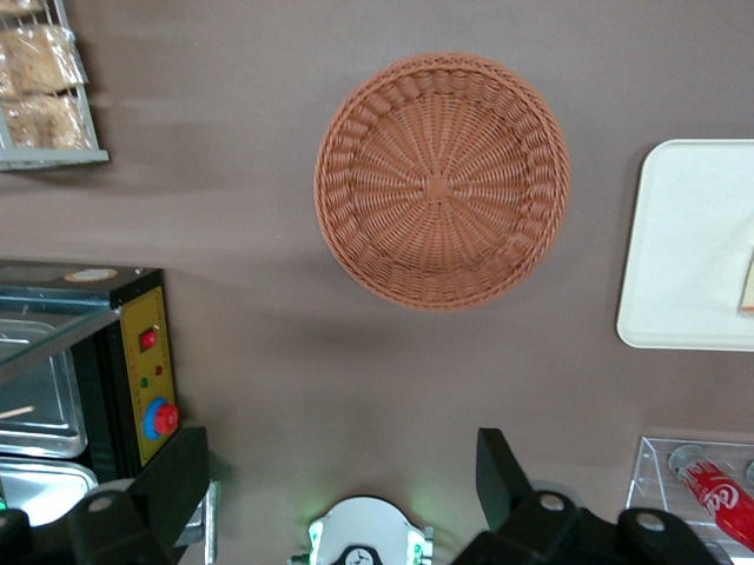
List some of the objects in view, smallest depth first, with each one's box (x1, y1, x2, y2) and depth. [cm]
plastic-wrapped bread: [0, 25, 85, 94]; 53.8 cm
red soda bottle: [669, 445, 754, 551]; 54.4 cm
plastic-wrapped bread: [4, 95, 92, 149]; 55.2 cm
black and yellow oven: [0, 260, 179, 507]; 56.4 cm
round wicker basket: [315, 53, 570, 311]; 56.8 cm
white rectangular tray: [617, 140, 754, 351]; 57.4 cm

